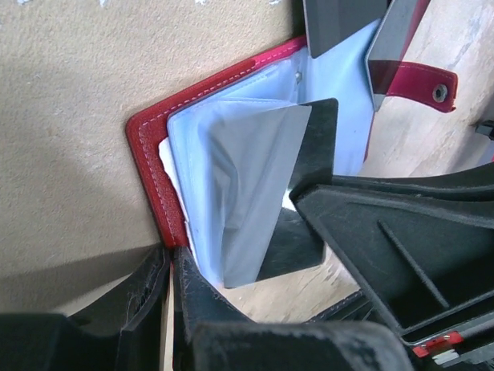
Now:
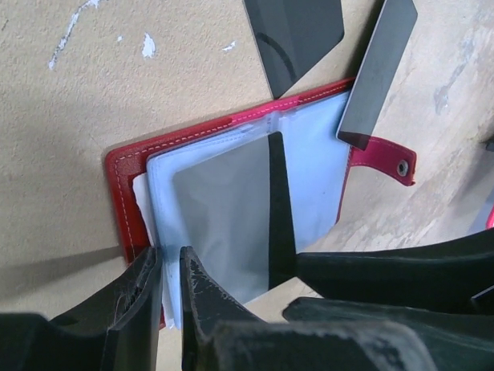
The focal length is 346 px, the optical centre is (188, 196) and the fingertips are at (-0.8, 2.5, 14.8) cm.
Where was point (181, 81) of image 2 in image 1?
[228, 35]
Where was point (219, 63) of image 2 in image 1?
[264, 19]
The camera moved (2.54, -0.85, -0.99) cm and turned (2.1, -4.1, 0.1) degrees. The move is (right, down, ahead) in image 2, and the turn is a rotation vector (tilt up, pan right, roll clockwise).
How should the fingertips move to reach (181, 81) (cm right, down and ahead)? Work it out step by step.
Same point in image 1: (228, 35)
Lens distortion: small
With the camera's turn undone = (228, 35) rotated by (-2.1, 4.1, -0.1) degrees = (252, 48)
Shift in x = 252 - 181 = 71 px
Pixels from centre = 252 - 188 = 64 px
Depth = (focal length * move right - pixels from centre * move ahead) / shift = (346 * 2.54 - 64 * (-0.99)) / 71 = (878.84 - (-63.36)) / 71 = 942.2 / 71 = 13.3 cm
Right of the camera = (x - centre x) * depth / focal length = (181 - 188) * 13.3 / 346 = -0.3 cm
Down from the camera = (y - centre y) * depth / focal length = (81 - 196) * 13.3 / 346 = -4.4 cm
Offset = (right, down, depth) - fingertips = (-0.3, -4.4, 13.3) - (-0.8, 2.5, 14.8) = (0.5, -6.9, -1.5) cm
Would the fingertips close on that exact spot? no
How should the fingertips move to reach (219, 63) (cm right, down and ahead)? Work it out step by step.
Same point in image 1: (264, 19)
Lens distortion: small
With the camera's turn undone = (264, 19) rotated by (-2.1, 4.1, -0.1) degrees = (288, 32)
Shift in x = 288 - 219 = 69 px
Pixels from centre = 288 - 188 = 100 px
Depth = (focal length * move right - pixels from centre * move ahead) / shift = (346 * 2.54 - 100 * (-0.99)) / 69 = (878.84 - (-99)) / 69 = 977.84 / 69 = 14.2 cm
Right of the camera = (x - centre x) * depth / focal length = (219 - 188) * 14.2 / 346 = 1.3 cm
Down from the camera = (y - centre y) * depth / focal length = (63 - 196) * 14.2 / 346 = -5.5 cm
Offset = (right, down, depth) - fingertips = (1.3, -5.5, 14.2) - (-0.8, 2.5, 14.8) = (2.1, -8.0, -0.6) cm
Would the fingertips close on that exact spot? no
